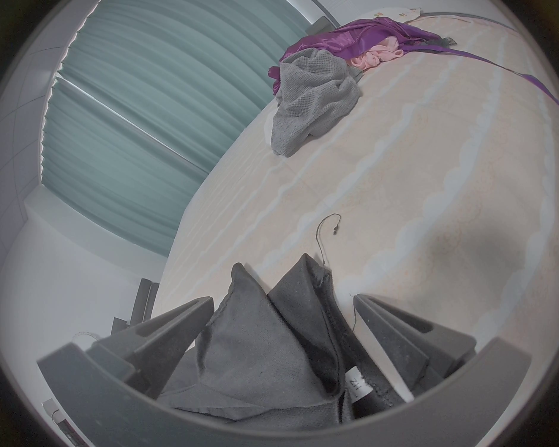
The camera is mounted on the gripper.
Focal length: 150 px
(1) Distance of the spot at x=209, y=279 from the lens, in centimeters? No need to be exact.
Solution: 26 cm.
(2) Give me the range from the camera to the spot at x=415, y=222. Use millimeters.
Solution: Roughly 83 mm.
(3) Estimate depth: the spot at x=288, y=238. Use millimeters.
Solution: 164 mm.
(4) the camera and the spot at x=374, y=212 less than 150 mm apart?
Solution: Yes
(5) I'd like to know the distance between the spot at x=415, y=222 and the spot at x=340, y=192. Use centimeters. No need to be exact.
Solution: Approximately 7 cm.
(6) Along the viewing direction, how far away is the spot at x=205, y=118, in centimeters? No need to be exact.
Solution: The camera is 105 cm from the spot at x=205, y=118.
